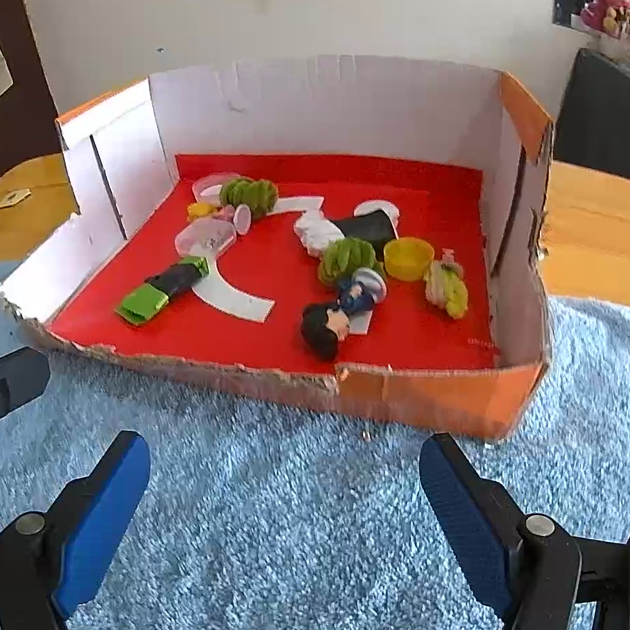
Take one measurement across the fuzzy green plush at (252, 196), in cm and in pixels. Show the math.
True span: about 3.9 cm
Endpoints: (225, 185), (275, 205)
Span in the image = sqrt((275 - 225)^2 + (205 - 185)^2) = 54 px
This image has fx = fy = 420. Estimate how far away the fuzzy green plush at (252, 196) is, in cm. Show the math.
Depth = focal length * true span / span in the image = 420 * 3.9 / 54 = 30.3 cm
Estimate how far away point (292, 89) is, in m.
0.275
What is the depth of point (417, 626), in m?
0.118
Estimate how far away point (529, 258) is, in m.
0.168
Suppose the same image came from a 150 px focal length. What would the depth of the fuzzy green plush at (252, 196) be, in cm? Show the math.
Depth = focal length * true span / span in the image = 150 * 3.9 / 54 = 10.8 cm
